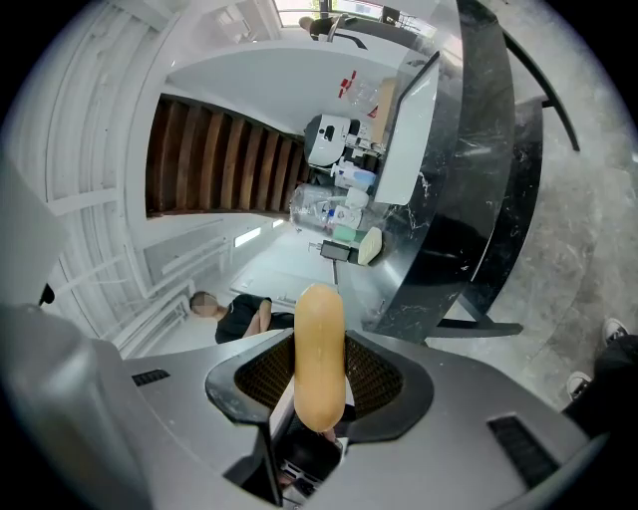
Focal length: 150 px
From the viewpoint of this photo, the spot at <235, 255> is 2898 mm away.
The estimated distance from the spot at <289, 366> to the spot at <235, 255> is 3315 mm.
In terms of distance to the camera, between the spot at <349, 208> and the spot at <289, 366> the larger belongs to the spot at <349, 208>.
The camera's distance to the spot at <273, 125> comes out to 1643 mm.
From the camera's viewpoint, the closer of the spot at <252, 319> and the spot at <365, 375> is the spot at <365, 375>.
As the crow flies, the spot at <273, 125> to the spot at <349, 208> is 2116 mm.
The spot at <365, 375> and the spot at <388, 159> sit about 583 mm from each other.
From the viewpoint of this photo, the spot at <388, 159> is 441 mm away.
